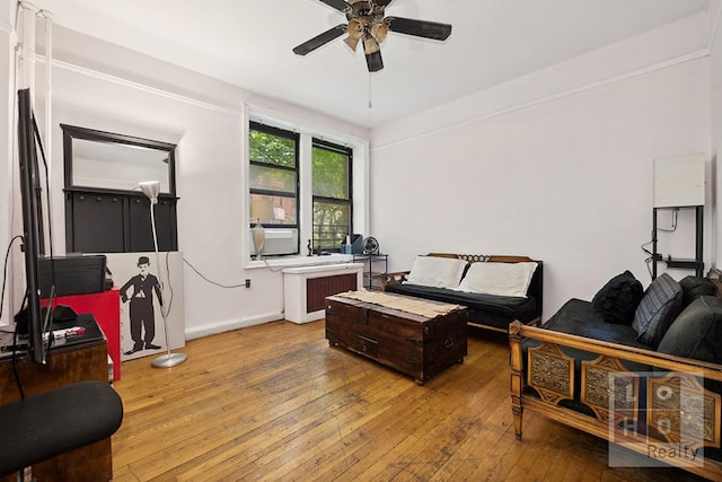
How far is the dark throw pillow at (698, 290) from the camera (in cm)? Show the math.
Edge pixels: (682, 301), (717, 288)
Actual span ≈ 23.1 cm
Span in pixels = sqrt((717 - 682)^2 + (301 - 288)^2) = 37 px
Focal length ≈ 310 px
Distance from the camera = focal length * actual span / span in pixels = 310 * 23.1 / 37 = 193.5 cm
